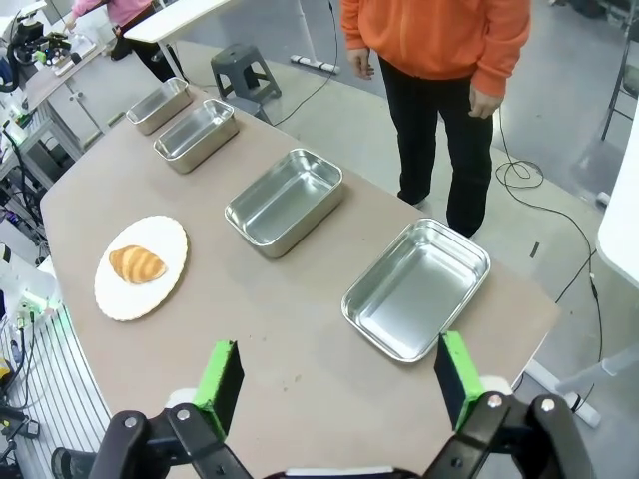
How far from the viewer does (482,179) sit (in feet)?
3.775

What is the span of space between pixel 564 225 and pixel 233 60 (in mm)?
2091

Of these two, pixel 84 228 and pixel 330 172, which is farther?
pixel 84 228

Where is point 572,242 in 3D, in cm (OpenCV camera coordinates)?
(114.8, -1.8, 135.5)

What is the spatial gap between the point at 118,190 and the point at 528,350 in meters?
0.895

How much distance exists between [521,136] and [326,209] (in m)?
1.700

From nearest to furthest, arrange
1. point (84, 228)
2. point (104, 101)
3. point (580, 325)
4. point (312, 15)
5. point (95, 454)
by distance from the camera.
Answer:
point (95, 454) < point (84, 228) < point (580, 325) < point (104, 101) < point (312, 15)

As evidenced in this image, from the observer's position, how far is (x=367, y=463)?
38.3cm

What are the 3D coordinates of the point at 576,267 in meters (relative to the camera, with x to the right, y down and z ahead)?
(1.124, 0.092, 1.295)

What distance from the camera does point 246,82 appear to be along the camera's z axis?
2173 mm

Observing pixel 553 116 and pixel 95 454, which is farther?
pixel 553 116

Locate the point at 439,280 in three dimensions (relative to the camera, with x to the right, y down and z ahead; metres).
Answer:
(0.170, 0.048, 0.491)

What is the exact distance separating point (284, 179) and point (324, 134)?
5.066ft

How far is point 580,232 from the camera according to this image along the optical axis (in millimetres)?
1365

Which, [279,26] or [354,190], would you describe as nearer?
[354,190]

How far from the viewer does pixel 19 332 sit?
2.564 ft

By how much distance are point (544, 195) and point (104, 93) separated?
3431mm

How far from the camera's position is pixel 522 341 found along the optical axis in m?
0.415

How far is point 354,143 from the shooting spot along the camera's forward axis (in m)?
1.975

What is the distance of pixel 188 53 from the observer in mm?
3283

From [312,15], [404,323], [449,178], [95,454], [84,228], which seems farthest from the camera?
[312,15]

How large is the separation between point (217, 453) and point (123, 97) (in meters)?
3.533

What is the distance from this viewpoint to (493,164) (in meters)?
1.666
